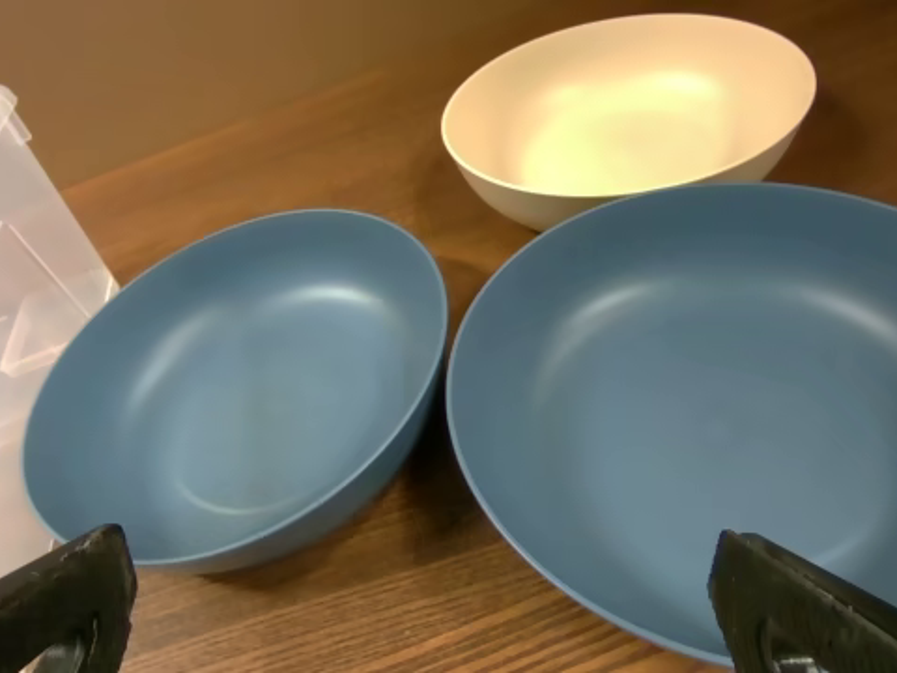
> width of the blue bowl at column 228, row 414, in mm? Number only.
191
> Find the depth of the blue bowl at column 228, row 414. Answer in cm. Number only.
31
